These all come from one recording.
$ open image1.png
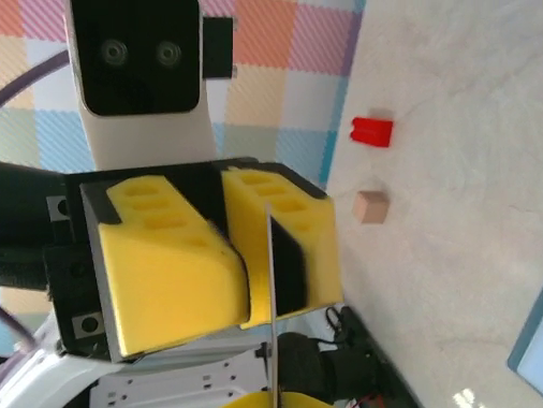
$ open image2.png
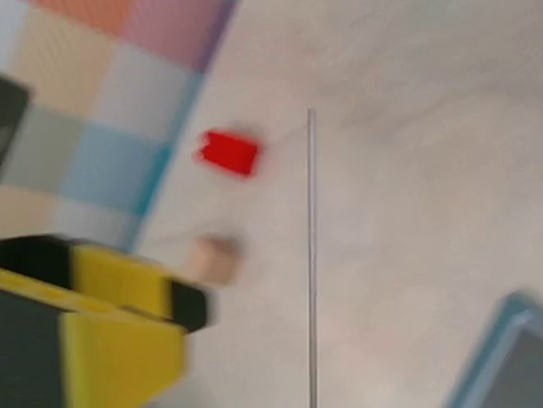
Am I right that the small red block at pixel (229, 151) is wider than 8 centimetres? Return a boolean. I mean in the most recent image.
false

